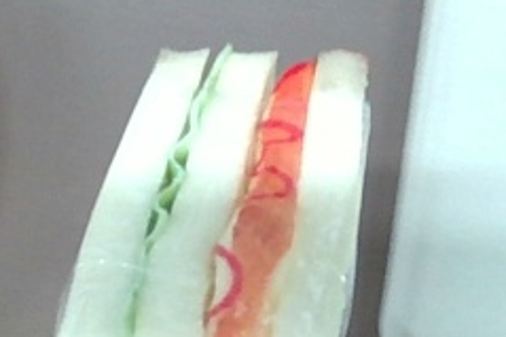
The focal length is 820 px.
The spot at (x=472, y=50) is 0 millimeters above the table.
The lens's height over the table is 434 millimeters.
